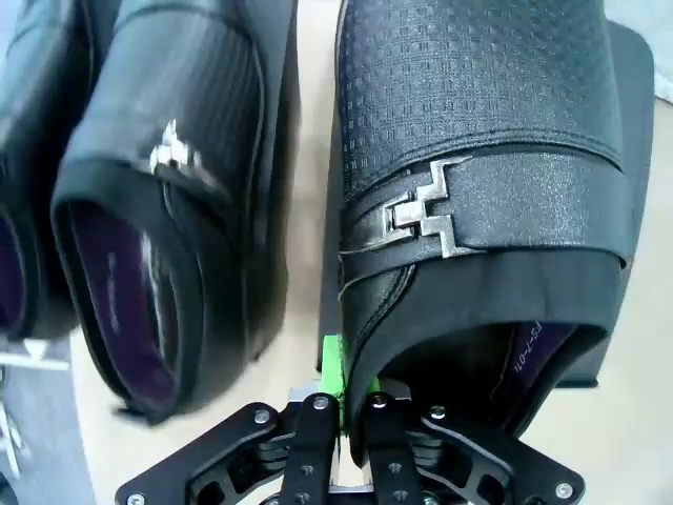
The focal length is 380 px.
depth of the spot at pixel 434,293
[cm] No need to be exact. 8 cm
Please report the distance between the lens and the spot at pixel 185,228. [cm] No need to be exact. 15 cm
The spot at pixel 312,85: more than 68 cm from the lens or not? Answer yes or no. No
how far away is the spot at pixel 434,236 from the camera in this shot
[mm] 81 mm
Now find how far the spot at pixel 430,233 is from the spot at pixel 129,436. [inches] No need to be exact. 15 in
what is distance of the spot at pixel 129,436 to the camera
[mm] 326 mm
